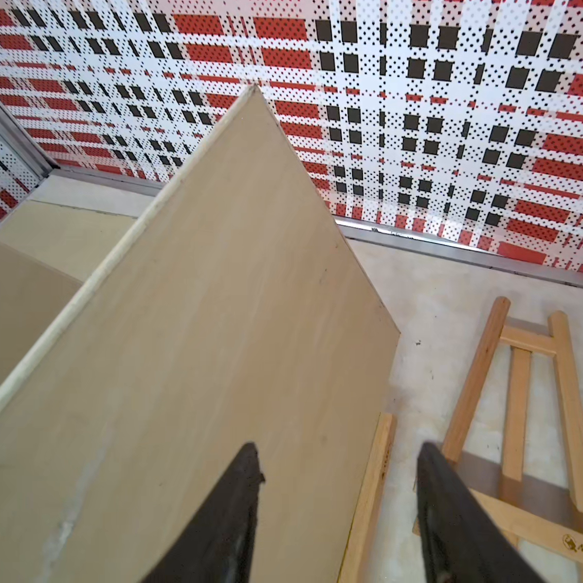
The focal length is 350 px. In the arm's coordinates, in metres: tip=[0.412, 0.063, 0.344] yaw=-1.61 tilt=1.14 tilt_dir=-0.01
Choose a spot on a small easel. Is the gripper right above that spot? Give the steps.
Small easel: at (525, 394)
Going straight down, the gripper lands at: (351, 535)
Offset right in the image ≈ 0.207 m
Offset up in the image ≈ 0.127 m
Image right, in the arm's axes = (cos(yaw), sin(yaw)) = (cos(-1.61), sin(-1.61)) = (-0.039, -0.999)
Image up, in the arm's axes = (-sin(yaw), cos(yaw)) = (0.999, -0.039)
Move = offset right · image right + offset up · image up = 0.207 · (-0.039, -0.999) + 0.127 · (0.999, -0.039) = (0.119, -0.212) m
Goal = tip + move = (0.412, 0.063) + (0.119, -0.212) = (0.531, -0.149) m
Distance to move = √(0.119² + (-0.212)²) = 0.243 m
Lined up (within 0.02 m)? 0.243 ≥ 0.02, so no
